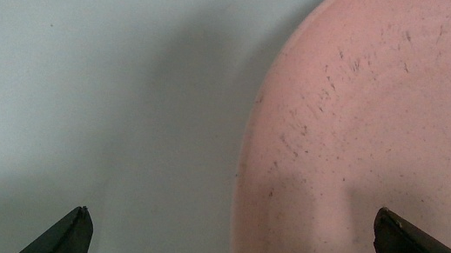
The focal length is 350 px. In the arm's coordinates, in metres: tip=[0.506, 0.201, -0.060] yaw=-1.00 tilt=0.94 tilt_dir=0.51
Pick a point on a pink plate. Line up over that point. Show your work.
Pink plate: pixel (351, 149)
Going straight down, the gripper lands at: (224, 210)
Offset right in the image ≈ 0.050 m
Offset up in the image ≈ 0.026 m
Image right, in the arm's axes = (cos(yaw), sin(yaw)) = (cos(-1.00), sin(-1.00)) = (0.540, -0.841)
Image up, in the arm's axes = (-sin(yaw), cos(yaw)) = (0.841, 0.540)
Move = offset right * image right + offset up * image up = 0.050 * (0.540, -0.841) + 0.026 * (0.841, 0.540) = (0.049, -0.028) m
Target = tip + move = (0.506, 0.201) + (0.049, -0.028) = (0.555, 0.173) m
Length of the move = sqrt(0.049^2 + (-0.028)^2) = 0.056 m
Already lined up (within 0.02 m)? 0.056 >= 0.02, so no
